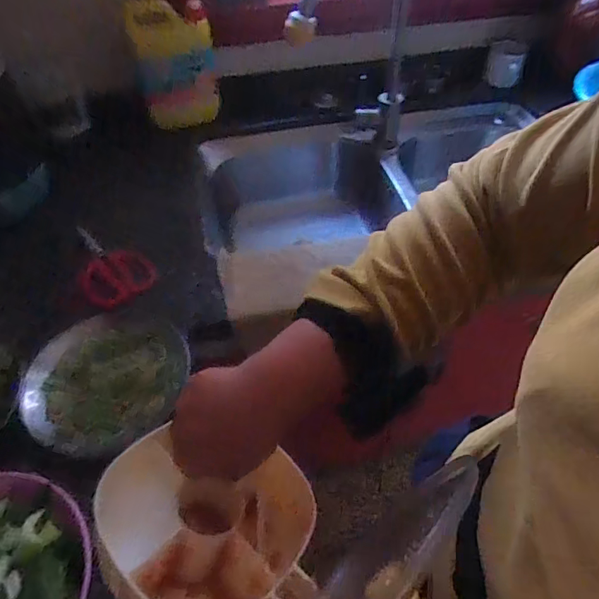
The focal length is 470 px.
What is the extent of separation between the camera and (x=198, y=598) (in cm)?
34.9

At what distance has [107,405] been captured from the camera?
0.55 metres

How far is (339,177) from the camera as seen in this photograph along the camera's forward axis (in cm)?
111.8

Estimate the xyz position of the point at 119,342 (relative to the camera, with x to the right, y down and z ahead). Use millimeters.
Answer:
(-234, 56, 606)

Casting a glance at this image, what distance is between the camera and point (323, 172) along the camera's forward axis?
1.10 meters

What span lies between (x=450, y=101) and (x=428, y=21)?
171mm

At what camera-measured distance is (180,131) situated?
3.201 ft

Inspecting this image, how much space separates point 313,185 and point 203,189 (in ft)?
1.03

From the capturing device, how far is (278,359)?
0.32 m

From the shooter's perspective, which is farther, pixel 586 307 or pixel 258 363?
pixel 258 363

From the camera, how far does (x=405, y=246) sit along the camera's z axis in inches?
12.41

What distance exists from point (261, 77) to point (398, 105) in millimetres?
282

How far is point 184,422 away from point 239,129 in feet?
2.56

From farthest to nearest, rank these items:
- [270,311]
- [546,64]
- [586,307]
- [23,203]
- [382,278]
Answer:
[546,64] → [23,203] → [270,311] → [382,278] → [586,307]

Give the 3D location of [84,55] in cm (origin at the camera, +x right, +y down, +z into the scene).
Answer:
(-41.8, -47.4, 90.5)

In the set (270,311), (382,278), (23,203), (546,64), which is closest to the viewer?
(382,278)

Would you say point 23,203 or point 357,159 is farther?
point 357,159

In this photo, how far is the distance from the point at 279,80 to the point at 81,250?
1.776ft

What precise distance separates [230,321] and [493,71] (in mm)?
815

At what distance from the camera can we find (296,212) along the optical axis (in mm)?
1030

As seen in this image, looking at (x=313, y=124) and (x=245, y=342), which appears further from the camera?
(x=313, y=124)

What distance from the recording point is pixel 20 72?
885 millimetres

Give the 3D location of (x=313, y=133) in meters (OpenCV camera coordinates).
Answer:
(0.030, -0.353, 0.987)
